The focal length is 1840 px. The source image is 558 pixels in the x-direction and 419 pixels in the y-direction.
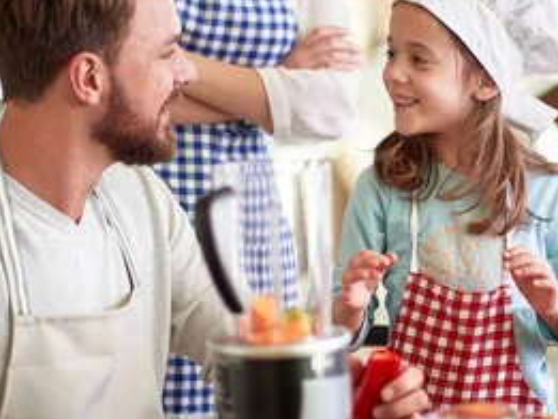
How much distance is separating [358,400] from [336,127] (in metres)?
1.01

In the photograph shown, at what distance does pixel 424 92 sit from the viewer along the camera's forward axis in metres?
2.31

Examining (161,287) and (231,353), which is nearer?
(231,353)

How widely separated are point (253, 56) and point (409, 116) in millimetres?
490

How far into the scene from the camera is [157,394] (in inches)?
79.6

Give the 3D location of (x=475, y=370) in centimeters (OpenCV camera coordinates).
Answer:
(24, 20, 226)

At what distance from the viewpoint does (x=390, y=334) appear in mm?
2313

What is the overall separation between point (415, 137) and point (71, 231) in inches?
23.8

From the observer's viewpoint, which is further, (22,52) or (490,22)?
(490,22)

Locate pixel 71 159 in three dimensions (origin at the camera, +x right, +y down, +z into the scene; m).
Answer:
(-0.22, -0.05, 1.96)

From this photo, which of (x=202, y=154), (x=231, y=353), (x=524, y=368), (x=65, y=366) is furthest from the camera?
(x=202, y=154)

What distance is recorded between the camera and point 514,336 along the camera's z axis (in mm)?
2276

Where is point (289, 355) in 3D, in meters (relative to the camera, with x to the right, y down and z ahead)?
(0.01, 0.12, 1.53)

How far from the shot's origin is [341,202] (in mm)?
5750

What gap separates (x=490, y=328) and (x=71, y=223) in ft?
1.93

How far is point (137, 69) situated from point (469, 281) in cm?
56

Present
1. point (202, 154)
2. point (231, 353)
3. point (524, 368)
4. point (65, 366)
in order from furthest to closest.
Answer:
point (202, 154) > point (524, 368) > point (65, 366) > point (231, 353)

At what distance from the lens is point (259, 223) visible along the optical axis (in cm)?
159

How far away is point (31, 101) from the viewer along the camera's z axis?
6.46ft

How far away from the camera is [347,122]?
284 centimetres

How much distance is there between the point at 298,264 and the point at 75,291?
16.3 inches

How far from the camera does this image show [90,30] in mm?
1944
